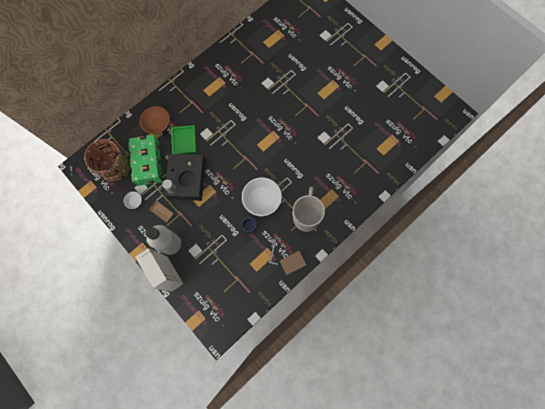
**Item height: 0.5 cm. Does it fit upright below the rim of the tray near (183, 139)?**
yes

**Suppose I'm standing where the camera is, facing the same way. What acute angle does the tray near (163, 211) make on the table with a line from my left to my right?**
36 degrees

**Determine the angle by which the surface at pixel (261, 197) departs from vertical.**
90 degrees

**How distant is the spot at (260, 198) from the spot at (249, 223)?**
8.3 cm

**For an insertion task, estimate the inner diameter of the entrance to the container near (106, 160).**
9.4 cm

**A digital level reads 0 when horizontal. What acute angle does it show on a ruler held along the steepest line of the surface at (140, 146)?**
0 degrees

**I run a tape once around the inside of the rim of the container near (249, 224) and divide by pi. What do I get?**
3.9 cm

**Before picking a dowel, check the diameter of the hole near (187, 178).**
5.1 cm

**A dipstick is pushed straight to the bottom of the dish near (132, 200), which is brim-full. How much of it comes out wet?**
1.9 cm

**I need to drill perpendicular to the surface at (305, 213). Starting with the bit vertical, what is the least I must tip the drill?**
0 degrees

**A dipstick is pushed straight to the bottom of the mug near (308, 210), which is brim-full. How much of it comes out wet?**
9.2 cm

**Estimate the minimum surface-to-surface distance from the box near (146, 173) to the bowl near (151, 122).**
1.4 cm

